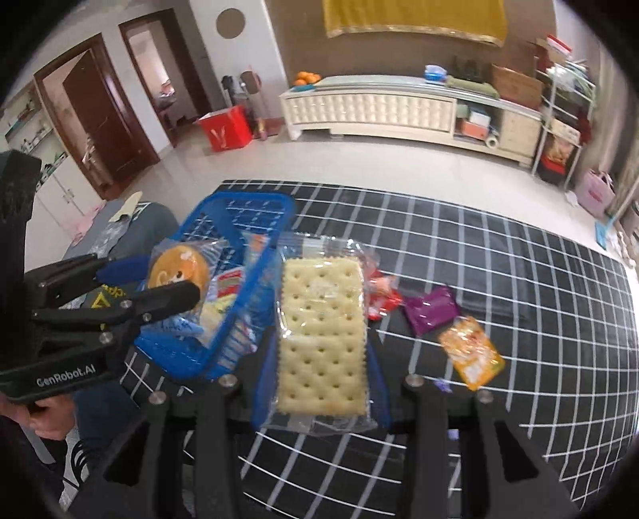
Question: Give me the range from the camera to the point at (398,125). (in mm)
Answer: Around 1297 millimeters.

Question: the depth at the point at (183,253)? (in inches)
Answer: Somewhere near 5.6 inches.

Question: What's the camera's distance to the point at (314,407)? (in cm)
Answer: It's roughly 9.4 centimeters from the lens.

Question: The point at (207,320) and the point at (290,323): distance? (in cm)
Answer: Roughly 26.4 centimeters in a straight line.

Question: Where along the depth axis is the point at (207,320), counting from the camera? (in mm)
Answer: 326 millimeters.

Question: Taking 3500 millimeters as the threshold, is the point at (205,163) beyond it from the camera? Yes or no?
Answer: no

